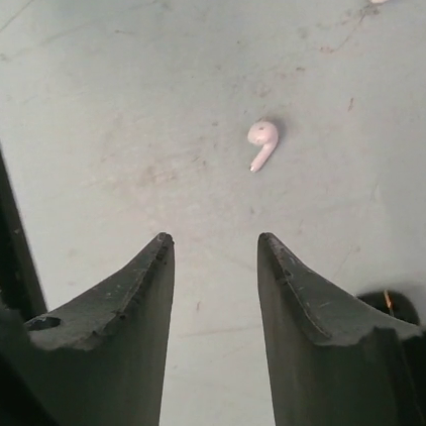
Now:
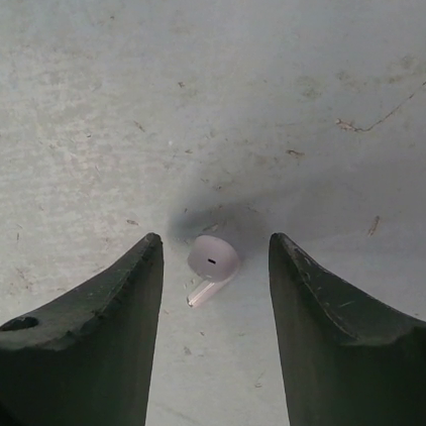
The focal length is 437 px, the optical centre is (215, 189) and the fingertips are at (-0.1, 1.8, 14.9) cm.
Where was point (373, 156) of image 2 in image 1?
[342, 64]
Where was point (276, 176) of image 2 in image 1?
[292, 83]
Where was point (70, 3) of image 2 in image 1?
[183, 12]
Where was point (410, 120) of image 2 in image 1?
[357, 41]
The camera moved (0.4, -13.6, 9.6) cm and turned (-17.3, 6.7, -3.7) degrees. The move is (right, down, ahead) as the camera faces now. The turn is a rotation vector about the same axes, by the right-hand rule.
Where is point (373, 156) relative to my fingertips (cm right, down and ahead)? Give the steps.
Match in image 1: (342, 64)
Lens distortion: small
With the camera's turn undone = (342, 64) rotated by (17.3, -6.7, 3.7) degrees = (315, -82)
Parallax in y = -82 - 156 = -238 px
Pixels from centre = -82 - 189 = -271 px
Depth = (focal length × move down - pixels from centre × move ahead) / parallax = (437 × (-13.6) - (-271) × 9.6) / (-238) = (-5943.2 - (-2601.6)) / (-238) = -3341.6 / (-238) = 14.0 cm
Right of the camera = (x - centre x) × depth / focal length = (373 - 215) × 14.0 / 437 = 5.1 cm
Down from the camera = (y - centre y) × depth / focal length = (156 - 189) × 14.0 / 437 = -1.1 cm
Offset = (right, down, depth) - fingertips = (5.1, -1.1, 14.0) - (-0.1, 1.8, 14.9) = (5.2, -2.9, -0.9) cm
Between the fingers? no
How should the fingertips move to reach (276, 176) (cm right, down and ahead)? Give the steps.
Match in image 1: (292, 83)
Lens distortion: small
With the camera's turn undone = (292, 83) rotated by (17.3, -6.7, 3.7) degrees = (258, -65)
Parallax in y = -65 - 176 = -241 px
Pixels from centre = -65 - 189 = -254 px
Depth = (focal length × move down - pixels from centre × move ahead) / parallax = (437 × (-13.6) - (-254) × 9.6) / (-241) = (-5943.2 - (-2438.4)) / (-241) = -3504.8 / (-241) = 14.5 cm
Right of the camera = (x - centre x) × depth / focal length = (276 - 215) × 14.5 / 437 = 2.0 cm
Down from the camera = (y - centre y) × depth / focal length = (176 - 189) × 14.5 / 437 = -0.4 cm
Offset = (right, down, depth) - fingertips = (2.0, -0.4, 14.5) - (-0.1, 1.8, 14.9) = (2.1, -2.2, -0.4) cm
Between the fingers? maybe
